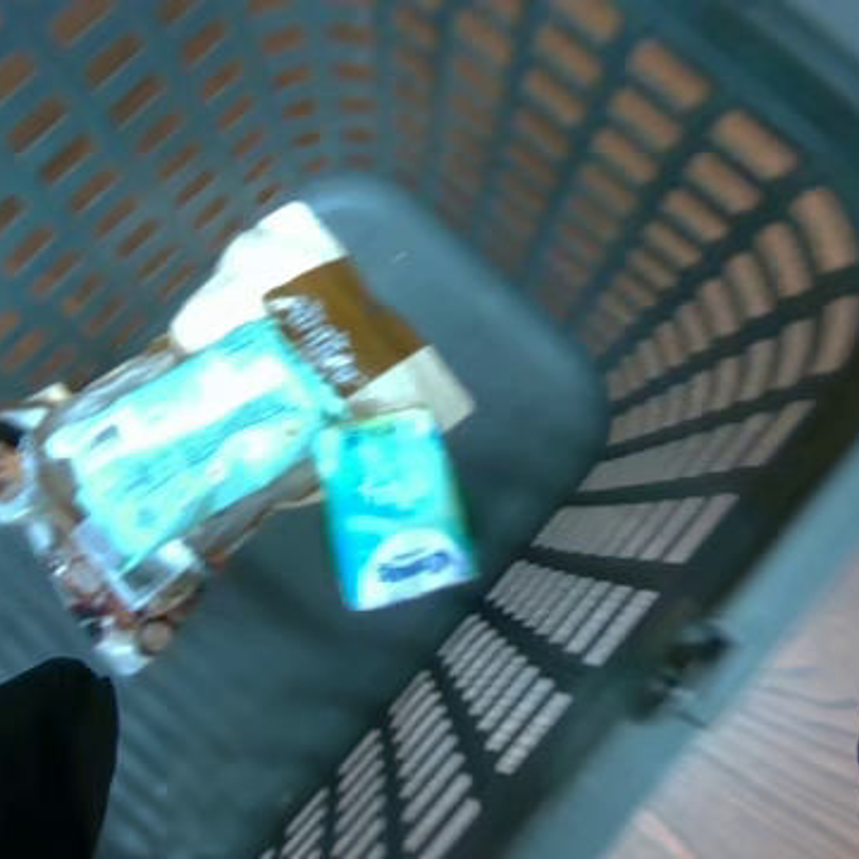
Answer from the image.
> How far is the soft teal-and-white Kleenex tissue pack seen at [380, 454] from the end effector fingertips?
Measured at the fingertips, my distance to the soft teal-and-white Kleenex tissue pack seen at [380, 454] is 0.218 m.
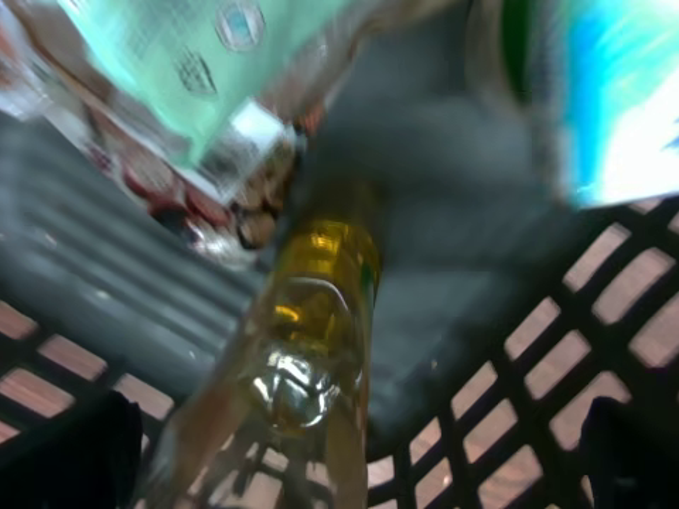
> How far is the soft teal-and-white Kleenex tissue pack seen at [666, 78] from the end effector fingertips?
Measured at the fingertips, my distance to the soft teal-and-white Kleenex tissue pack seen at [666, 78] is 0.083 m.
